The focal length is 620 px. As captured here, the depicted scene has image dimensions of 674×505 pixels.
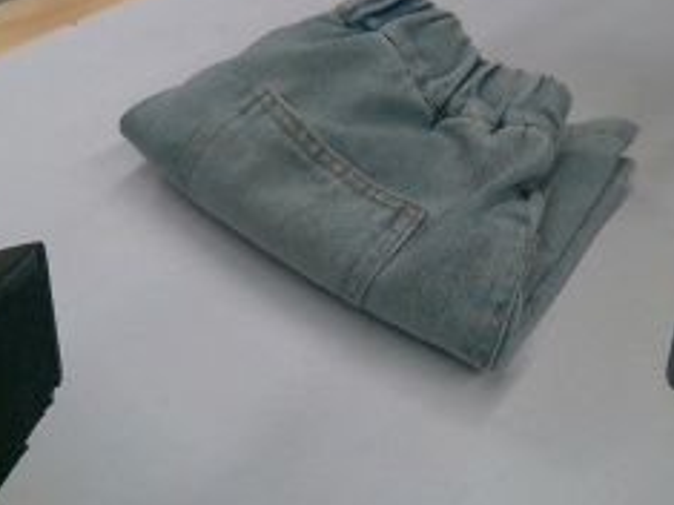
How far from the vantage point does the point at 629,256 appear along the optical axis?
0.295m

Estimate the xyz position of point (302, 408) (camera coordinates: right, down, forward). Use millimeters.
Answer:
(-13, 58, 229)

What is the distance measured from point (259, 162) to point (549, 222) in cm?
13.0

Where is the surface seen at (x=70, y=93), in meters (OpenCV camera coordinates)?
(-0.155, -0.093, 0.352)

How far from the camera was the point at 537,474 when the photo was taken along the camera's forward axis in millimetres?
220

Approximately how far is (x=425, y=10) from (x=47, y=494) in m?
0.268

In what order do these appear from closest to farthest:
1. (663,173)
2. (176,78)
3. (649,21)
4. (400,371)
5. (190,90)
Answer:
(400,371), (190,90), (663,173), (176,78), (649,21)

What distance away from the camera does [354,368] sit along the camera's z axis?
24.3cm

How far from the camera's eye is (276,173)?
25.4cm

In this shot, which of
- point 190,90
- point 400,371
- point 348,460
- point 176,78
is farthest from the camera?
point 176,78

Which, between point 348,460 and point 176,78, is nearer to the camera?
point 348,460

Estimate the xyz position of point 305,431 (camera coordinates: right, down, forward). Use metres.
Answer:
(-0.012, 0.064, 0.224)

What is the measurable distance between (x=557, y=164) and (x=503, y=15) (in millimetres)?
189

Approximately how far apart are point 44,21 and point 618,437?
1.477 feet

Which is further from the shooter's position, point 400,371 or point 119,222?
point 119,222

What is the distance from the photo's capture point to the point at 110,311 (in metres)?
0.251

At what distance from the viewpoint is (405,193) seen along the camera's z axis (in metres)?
0.261

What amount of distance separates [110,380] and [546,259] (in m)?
0.184

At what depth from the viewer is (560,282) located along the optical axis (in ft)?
0.917

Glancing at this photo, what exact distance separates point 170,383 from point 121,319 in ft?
0.123

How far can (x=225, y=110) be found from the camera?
26.8 centimetres

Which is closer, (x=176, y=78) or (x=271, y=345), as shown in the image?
(x=271, y=345)

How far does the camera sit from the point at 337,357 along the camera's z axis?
246 millimetres
